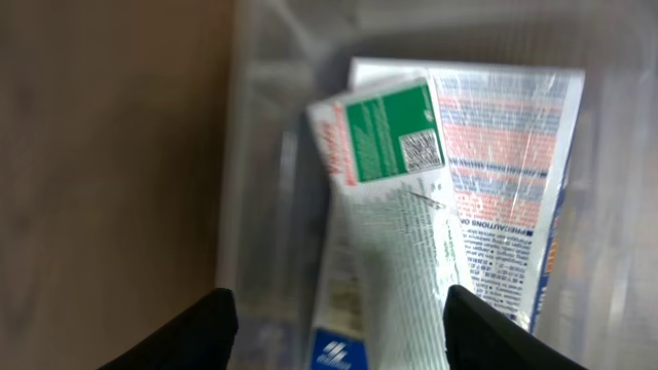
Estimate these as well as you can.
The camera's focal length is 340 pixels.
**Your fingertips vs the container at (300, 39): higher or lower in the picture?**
lower

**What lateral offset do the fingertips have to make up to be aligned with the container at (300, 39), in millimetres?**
19 mm to the left

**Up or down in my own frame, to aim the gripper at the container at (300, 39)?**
up

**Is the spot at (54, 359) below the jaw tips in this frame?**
yes

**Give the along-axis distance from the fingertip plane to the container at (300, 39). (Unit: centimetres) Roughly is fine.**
16 cm

